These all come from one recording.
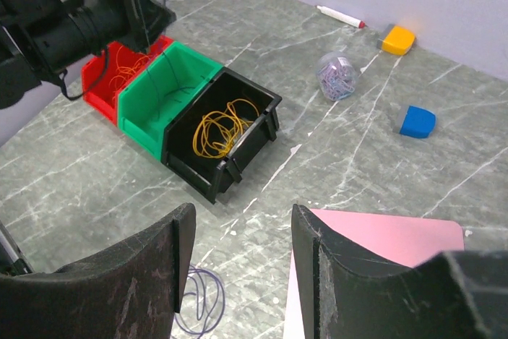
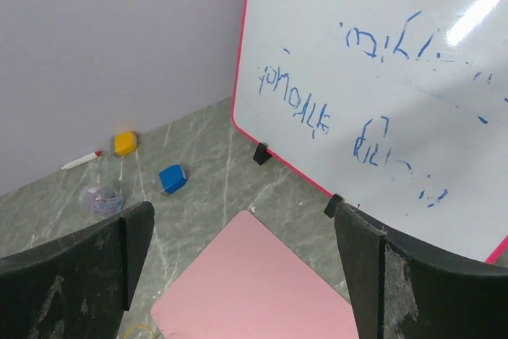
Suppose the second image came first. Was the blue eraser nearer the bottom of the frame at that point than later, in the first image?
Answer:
yes
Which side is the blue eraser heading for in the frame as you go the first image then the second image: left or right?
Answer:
left
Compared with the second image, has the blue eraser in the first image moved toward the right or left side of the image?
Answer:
right
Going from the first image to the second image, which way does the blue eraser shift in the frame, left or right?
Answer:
left
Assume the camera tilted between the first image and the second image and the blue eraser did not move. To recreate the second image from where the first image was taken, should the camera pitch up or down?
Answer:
up
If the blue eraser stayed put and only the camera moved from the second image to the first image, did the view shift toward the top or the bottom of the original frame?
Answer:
the bottom
